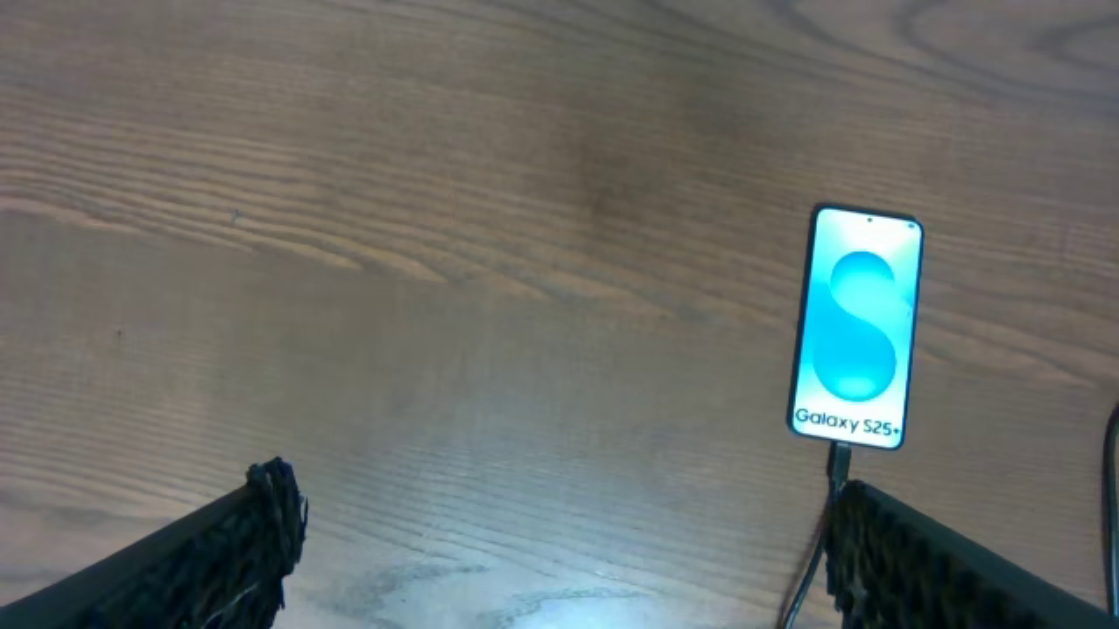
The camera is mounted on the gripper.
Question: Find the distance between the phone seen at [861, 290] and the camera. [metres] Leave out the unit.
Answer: 0.380

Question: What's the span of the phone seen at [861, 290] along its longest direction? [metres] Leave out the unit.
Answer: 0.156

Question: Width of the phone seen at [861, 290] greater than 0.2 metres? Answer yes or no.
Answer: No

